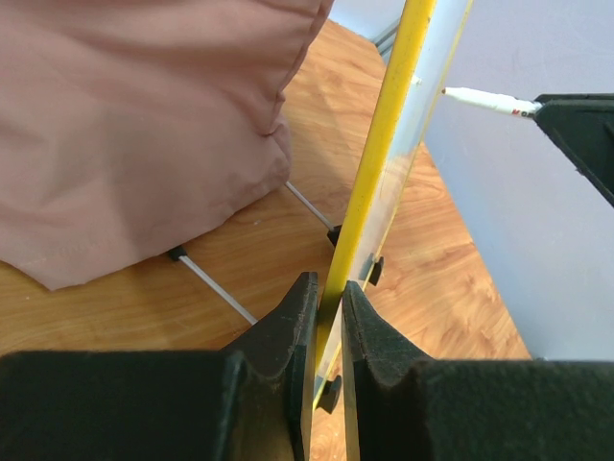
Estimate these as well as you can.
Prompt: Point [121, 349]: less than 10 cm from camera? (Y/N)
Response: N

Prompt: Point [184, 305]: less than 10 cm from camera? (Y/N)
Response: N

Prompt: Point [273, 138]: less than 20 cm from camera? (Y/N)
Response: N

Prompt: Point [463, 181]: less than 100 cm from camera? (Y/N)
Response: Y

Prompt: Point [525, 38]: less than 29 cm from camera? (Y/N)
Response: N

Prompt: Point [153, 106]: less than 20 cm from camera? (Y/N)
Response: N

